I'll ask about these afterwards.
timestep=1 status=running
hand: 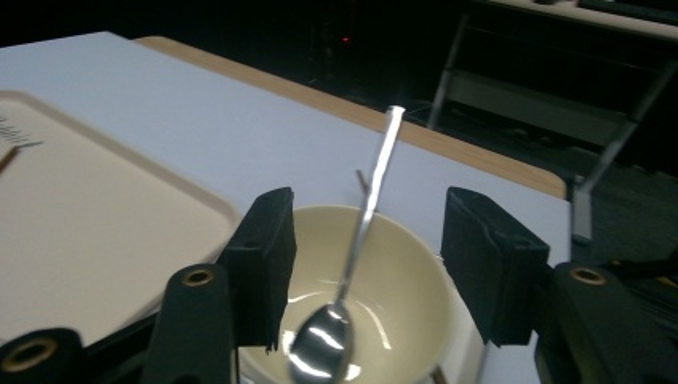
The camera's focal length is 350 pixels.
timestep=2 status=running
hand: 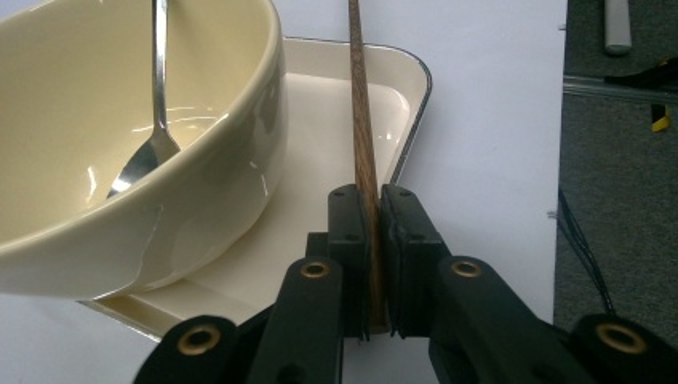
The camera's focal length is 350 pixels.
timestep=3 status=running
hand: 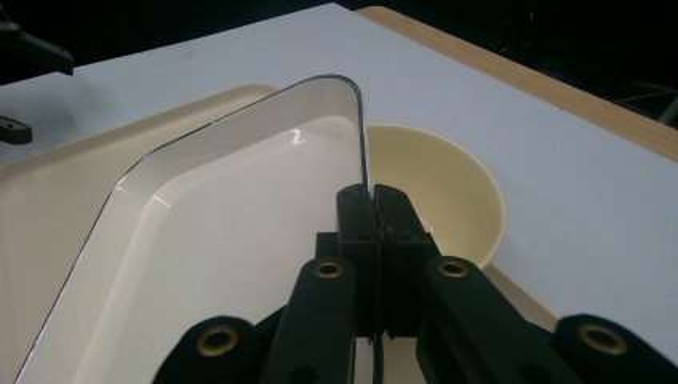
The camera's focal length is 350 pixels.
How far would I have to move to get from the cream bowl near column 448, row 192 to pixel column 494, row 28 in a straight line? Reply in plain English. The Euclidean distance from the cream bowl near column 448, row 192 to pixel column 494, row 28 measures 162 cm.
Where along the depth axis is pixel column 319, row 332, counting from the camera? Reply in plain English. The range from the camera to pixel column 319, row 332 is 5 cm.
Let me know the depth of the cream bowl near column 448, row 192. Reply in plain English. The camera depth at the cream bowl near column 448, row 192 is 22 cm.
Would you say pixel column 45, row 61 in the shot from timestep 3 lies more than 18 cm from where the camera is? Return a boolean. true
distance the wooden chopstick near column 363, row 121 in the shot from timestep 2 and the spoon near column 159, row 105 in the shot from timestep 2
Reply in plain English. Taking depth into account, the wooden chopstick near column 363, row 121 in the shot from timestep 2 and the spoon near column 159, row 105 in the shot from timestep 2 are 8 cm apart.
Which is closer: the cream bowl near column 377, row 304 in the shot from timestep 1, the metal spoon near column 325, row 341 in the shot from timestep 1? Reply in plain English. Of the two, the cream bowl near column 377, row 304 in the shot from timestep 1 and the metal spoon near column 325, row 341 in the shot from timestep 1, the one nearest the camera is the metal spoon.
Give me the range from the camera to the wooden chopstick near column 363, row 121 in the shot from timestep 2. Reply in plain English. The distance from the camera to the wooden chopstick near column 363, row 121 in the shot from timestep 2 is 13 cm.
